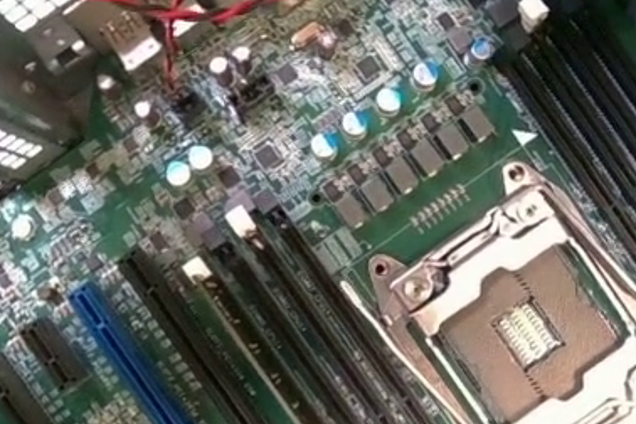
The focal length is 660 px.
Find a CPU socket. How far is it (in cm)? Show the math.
Location: (530, 340)
Edges: (437, 400), (609, 254)
Size in the image = √((609 − 437)² + (400 − 254)²) = 226 px
Real size ≈ 7.7 cm
Depth = focal length × real size / size in the image = 660 × 7.7 / 226 = 22.5 cm
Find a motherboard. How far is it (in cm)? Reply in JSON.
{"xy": [446, 96], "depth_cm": 22.6}
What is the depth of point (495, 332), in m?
0.224
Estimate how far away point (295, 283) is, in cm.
22.3
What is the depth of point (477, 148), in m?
0.226
